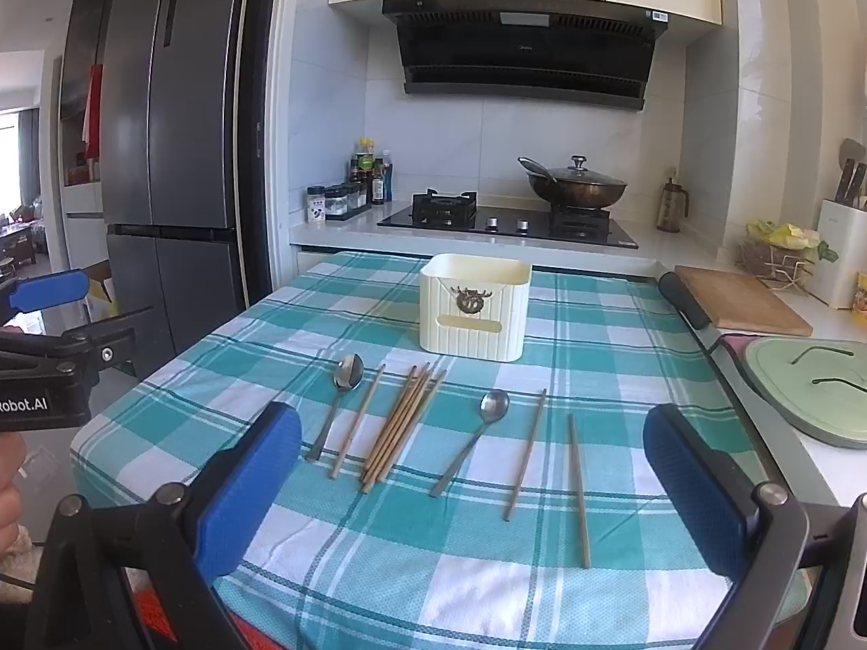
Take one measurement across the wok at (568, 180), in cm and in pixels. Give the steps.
True size ~ 30.4 cm
Endpoints: (527, 175), (626, 187)
Size in pixels = sqrt((626 - 527)**2 + (187 - 175)**2) = 100 px
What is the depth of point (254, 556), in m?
0.258
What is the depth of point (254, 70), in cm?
92.1
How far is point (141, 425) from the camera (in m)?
0.374
